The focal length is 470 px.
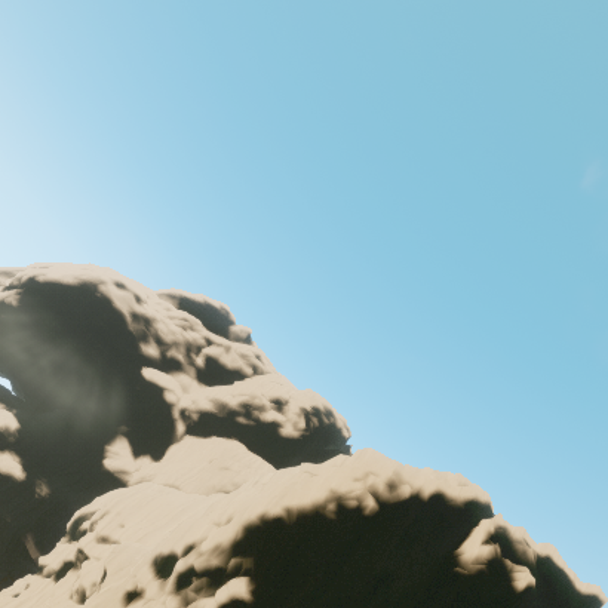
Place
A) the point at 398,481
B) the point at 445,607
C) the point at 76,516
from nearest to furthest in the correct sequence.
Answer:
the point at 445,607 < the point at 398,481 < the point at 76,516

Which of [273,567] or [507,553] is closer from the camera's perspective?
[273,567]

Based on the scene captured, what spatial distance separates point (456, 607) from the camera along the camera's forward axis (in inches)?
945

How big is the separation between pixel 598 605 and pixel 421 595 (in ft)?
51.9

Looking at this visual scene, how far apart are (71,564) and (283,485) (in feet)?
84.5

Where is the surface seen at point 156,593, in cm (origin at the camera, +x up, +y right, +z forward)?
(-1775, -896, 2849)

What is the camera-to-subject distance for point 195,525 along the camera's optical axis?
31.1 m

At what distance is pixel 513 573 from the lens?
2601 cm

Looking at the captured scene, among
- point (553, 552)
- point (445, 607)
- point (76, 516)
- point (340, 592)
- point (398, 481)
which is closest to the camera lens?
point (445, 607)

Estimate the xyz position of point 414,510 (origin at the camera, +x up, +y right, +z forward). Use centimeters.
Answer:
(-1225, 650, 2759)

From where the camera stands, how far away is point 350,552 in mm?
26392

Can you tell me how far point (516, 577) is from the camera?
25707mm

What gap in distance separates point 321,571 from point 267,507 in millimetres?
4432

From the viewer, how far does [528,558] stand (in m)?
27.2

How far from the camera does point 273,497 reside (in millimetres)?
27207

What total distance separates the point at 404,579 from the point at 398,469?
6002 millimetres

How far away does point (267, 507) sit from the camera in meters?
26.8

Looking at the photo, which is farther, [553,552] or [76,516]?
[76,516]

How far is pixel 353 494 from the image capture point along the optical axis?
2756cm

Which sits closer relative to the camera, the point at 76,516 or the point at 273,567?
the point at 273,567

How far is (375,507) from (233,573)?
28.5 ft

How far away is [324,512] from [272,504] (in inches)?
121

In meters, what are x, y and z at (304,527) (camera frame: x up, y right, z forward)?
(-12.71, 0.06, 26.53)
